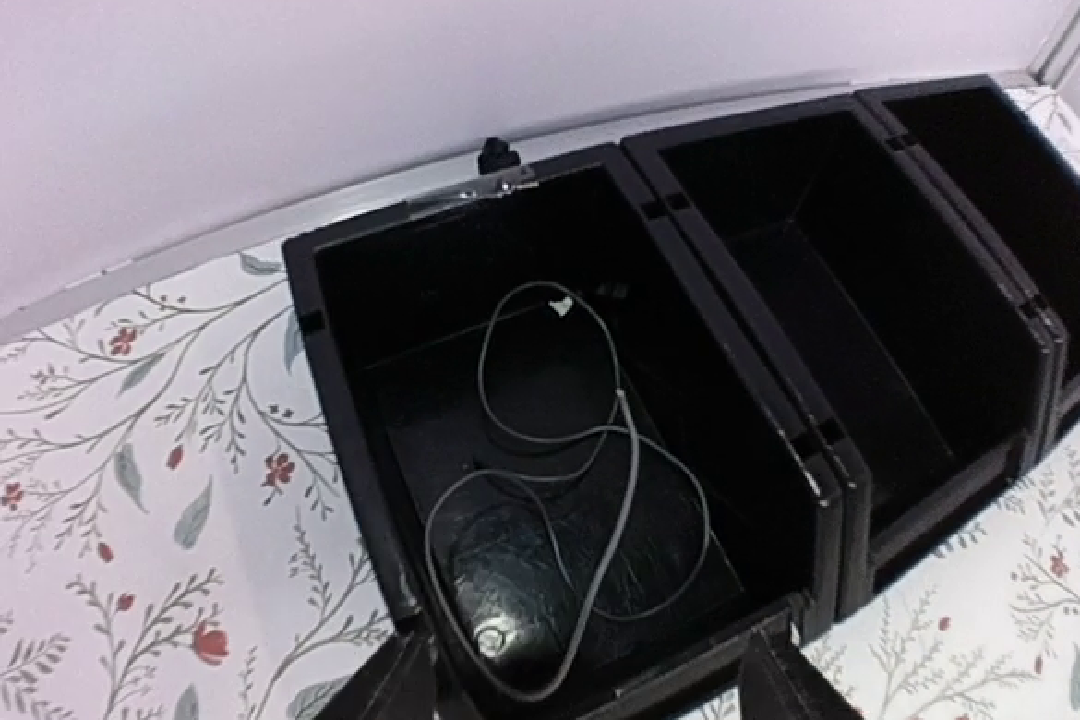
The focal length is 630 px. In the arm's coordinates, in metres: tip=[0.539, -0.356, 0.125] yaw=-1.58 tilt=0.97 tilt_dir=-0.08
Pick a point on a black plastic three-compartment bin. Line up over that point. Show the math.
Black plastic three-compartment bin: pixel (846, 327)
Spot straight below the gripper: (548, 670)
Gap right in the image ≈ 0.137 m
Gap up in the image ≈ 0.146 m
Image right, in the arm's axes = (cos(yaw), sin(yaw)) = (cos(-1.58), sin(-1.58)) = (-0.009, -1.000)
Image up, in the arm's axes = (-sin(yaw), cos(yaw)) = (1.000, -0.009)
Move = gap right × image right + gap up × image up = 0.137 × (-0.009, -1.000) + 0.146 × (1.000, -0.009) = (0.145, -0.138) m
New position = tip + move = (0.539, -0.356) + (0.145, -0.138) = (0.684, -0.494) m
Length of the move = √(0.145² + (-0.138)²) = 0.200 m
Lined up already (within 0.02 m)? 0.200 ≥ 0.02, so no
